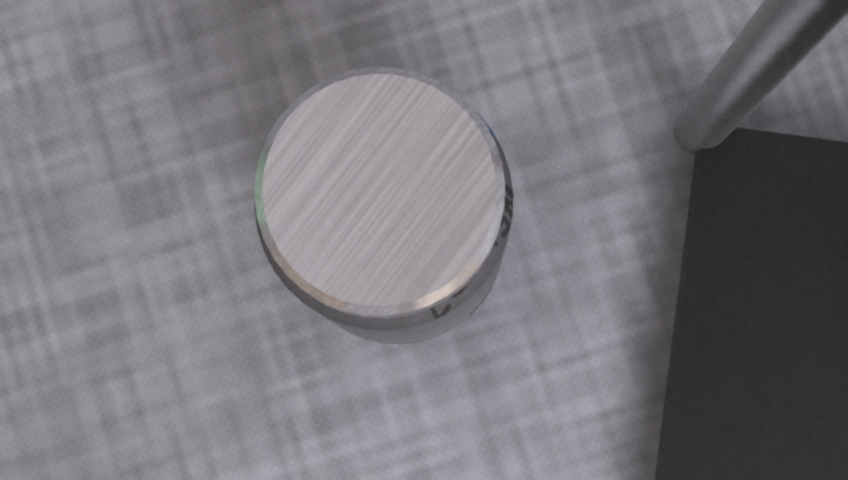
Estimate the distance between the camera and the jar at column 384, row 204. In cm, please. Roughly 33.9 cm.
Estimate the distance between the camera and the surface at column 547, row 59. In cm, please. Roughly 45.2 cm.
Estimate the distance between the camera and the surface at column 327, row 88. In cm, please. Roughly 34.2 cm.
